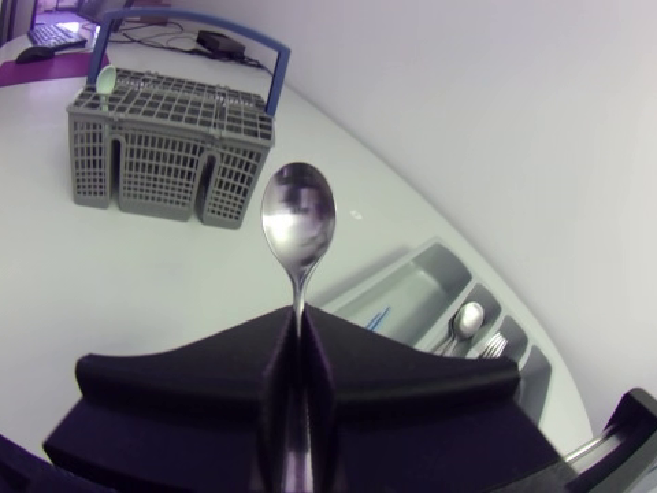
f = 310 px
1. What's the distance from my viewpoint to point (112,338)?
~20 centimetres
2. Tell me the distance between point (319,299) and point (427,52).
~61 centimetres
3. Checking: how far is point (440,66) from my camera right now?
~59 centimetres
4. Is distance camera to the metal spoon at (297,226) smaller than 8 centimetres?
no
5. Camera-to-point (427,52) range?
~59 centimetres
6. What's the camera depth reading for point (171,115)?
~25 centimetres
